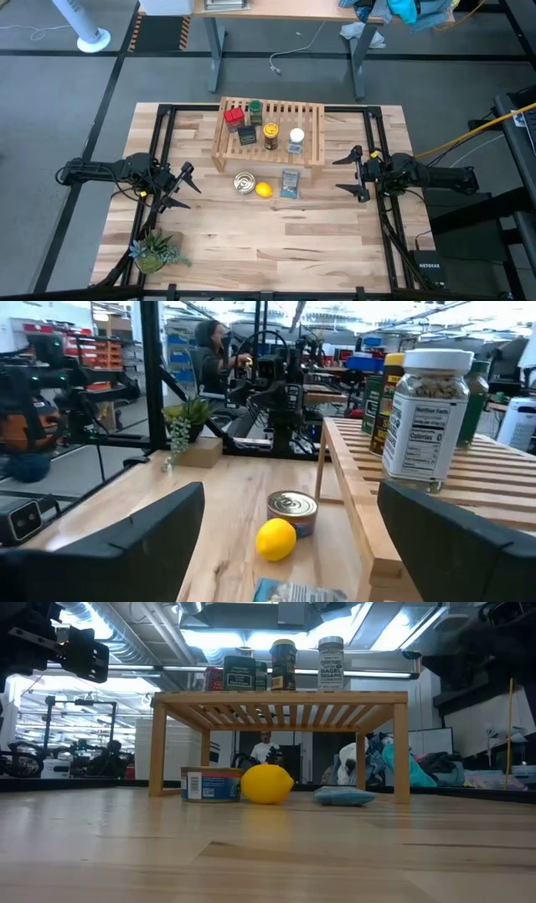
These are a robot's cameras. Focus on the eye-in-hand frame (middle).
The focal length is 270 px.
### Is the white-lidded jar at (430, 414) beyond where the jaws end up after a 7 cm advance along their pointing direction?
Yes

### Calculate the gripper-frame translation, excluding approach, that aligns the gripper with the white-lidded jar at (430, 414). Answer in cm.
Translate 11.0 cm to the right and 1.2 cm up.

